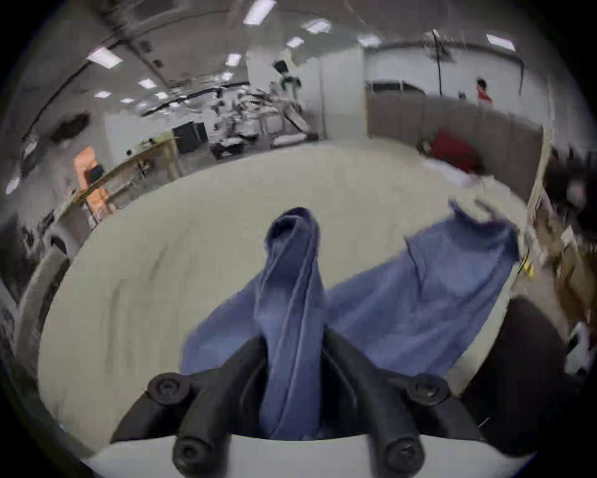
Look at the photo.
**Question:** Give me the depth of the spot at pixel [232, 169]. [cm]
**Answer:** Depth: 75.5 cm.

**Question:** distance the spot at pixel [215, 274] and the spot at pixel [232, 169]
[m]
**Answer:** roughly 0.652 m

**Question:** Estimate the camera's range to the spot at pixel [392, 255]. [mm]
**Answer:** Looks like 251 mm.

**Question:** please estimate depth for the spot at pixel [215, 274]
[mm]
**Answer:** I'd say 261 mm.

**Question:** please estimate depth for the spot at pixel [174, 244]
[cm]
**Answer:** Somewhere near 34.7 cm.

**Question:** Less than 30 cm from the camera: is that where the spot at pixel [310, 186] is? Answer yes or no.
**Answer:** no

